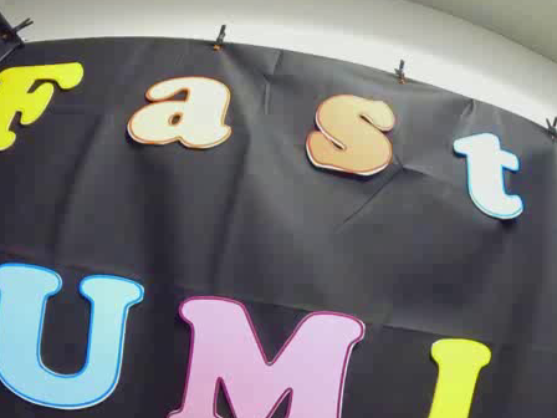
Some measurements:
**What's the camera depth reading for the spot at pixel (456, 240), in centimetres?**
about 83.2 cm

**Give me the depth of the spot at pixel (262, 373). [centimetres]**
about 67.3 cm

**Estimate the camera's range to the spot at pixel (505, 210). [centimetres]**
about 87.8 cm

**Check: the spot at pixel (65, 336) nearer than 40 cm to camera? Yes or no?**
no

**I'd like the distance from the camera to the spot at pixel (435, 229). [centimetres]**
about 83.9 cm

